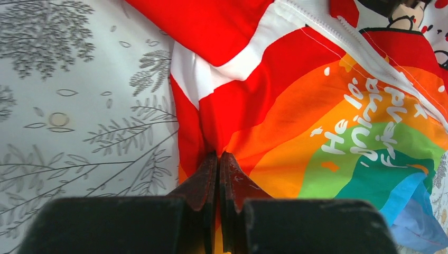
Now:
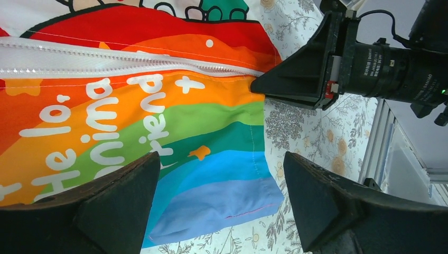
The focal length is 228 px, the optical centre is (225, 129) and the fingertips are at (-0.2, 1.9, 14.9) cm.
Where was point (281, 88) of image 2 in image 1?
out of view
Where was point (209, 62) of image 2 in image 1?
[430, 102]
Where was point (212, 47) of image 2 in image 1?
[440, 93]
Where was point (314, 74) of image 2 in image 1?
out of view
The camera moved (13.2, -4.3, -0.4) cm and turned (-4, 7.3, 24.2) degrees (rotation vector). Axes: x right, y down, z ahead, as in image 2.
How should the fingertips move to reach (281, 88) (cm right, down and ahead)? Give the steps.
Match in image 1: out of view, so can't triangulate
Depth ≈ 26.2 cm
Right of the camera = (x - centre x) × depth / focal length = (281 - 225) × 26.2 / 228 = 6.4 cm
Down from the camera = (y - centre y) × depth / focal length = (88 - 129) × 26.2 / 228 = -4.7 cm
From the fingertips = (right, down, depth) - fingertips = (6.4, -4.7, 26.2) - (-0.2, 1.9, 14.9) = (6.6, -6.6, 11.3) cm
Is that point where the fingertips would close? no
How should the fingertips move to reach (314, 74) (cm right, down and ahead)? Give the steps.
Match in image 1: out of view, so can't triangulate
Depth ≈ 25.3 cm
Right of the camera ≈ 10.0 cm
Down from the camera ≈ -6.2 cm
From the fingertips = (right, down, depth) - fingertips = (10.0, -6.2, 25.3) - (-0.2, 1.9, 14.9) = (10.2, -8.1, 10.4) cm
Is that point where the fingertips would close? no
